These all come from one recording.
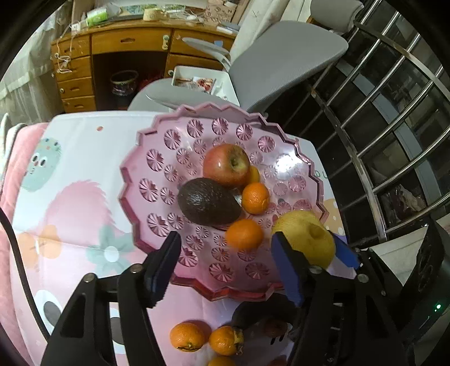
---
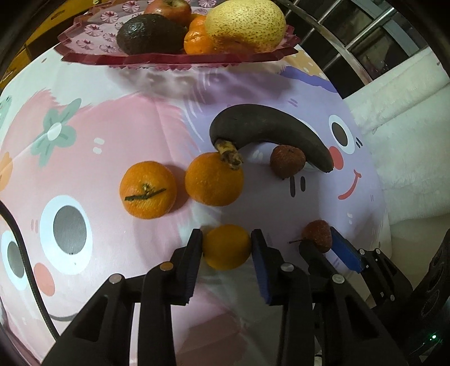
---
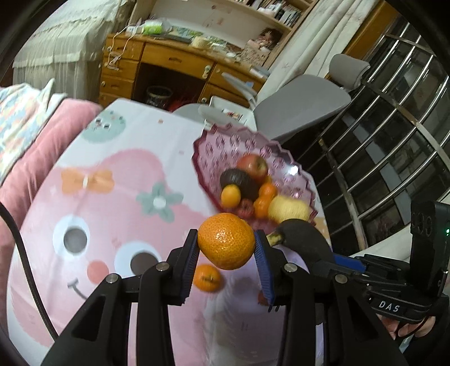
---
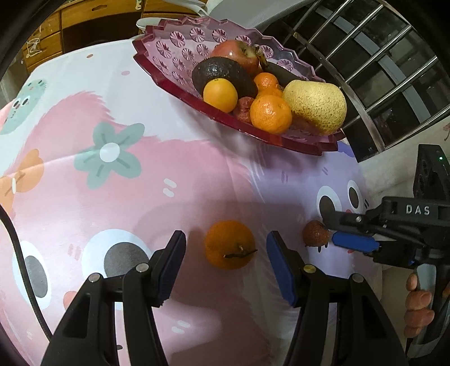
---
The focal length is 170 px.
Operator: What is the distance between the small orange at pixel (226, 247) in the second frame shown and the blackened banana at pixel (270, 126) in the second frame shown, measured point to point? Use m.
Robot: 0.100 metres
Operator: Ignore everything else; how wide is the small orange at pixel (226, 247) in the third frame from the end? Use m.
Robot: 0.033 metres
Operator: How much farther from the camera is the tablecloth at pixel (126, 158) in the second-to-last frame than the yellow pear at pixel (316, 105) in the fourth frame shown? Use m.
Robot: 0.156 metres
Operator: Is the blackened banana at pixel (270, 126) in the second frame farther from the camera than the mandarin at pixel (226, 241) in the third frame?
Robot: yes
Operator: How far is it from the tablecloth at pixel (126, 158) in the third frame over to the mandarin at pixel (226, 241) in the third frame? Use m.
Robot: 0.274 metres
